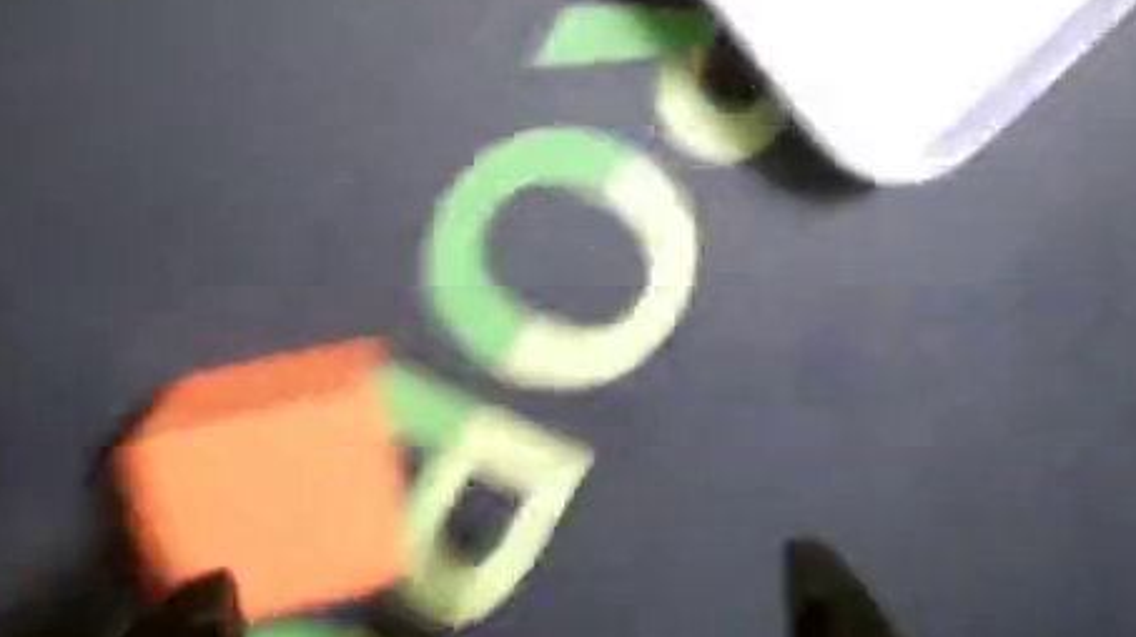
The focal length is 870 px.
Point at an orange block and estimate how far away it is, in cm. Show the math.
Location: (259, 470)
Edge pixels: (240, 363), (290, 612)
Size in the image = sqrt((290 - 240)^2 + (612 - 363)^2) = 254 px
Actual size: about 3.4 cm
Depth = focal length * actual size / size in the image = 870 * 3.4 / 254 = 11.6 cm
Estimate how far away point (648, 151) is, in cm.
13.9
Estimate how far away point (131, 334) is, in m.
0.122
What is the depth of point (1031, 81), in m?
0.148
